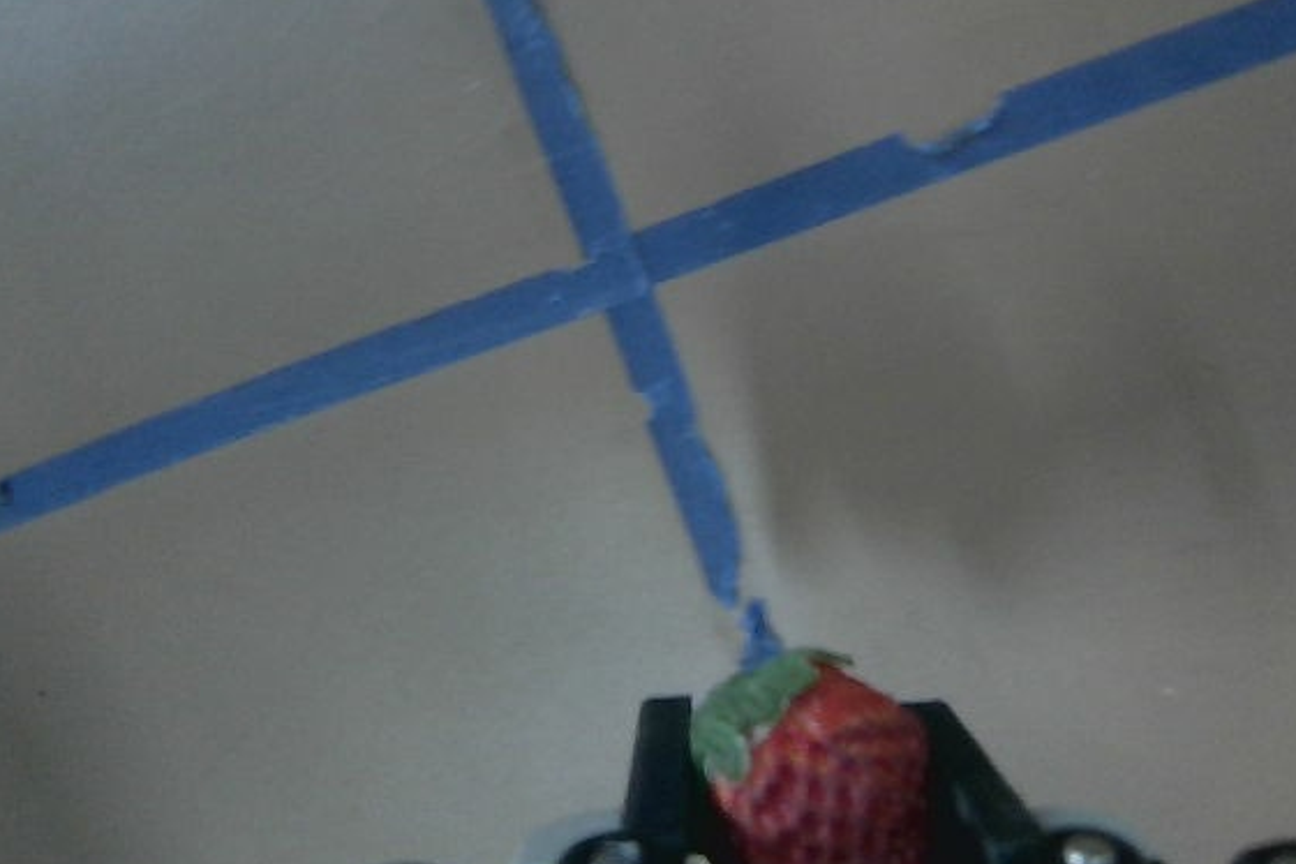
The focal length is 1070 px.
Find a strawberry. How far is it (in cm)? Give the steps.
Pixel: (812, 756)
Endpoints: (713, 792), (923, 787)
Apparent size = sqrt((923 - 713)^2 + (792 - 787)^2) = 210 px
Physical size: about 2.6 cm
Depth = focal length * physical size / apparent size = 1070 * 2.6 / 210 = 13.2 cm
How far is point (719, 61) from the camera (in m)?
0.18
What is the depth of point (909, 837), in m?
0.13
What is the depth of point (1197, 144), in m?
0.17
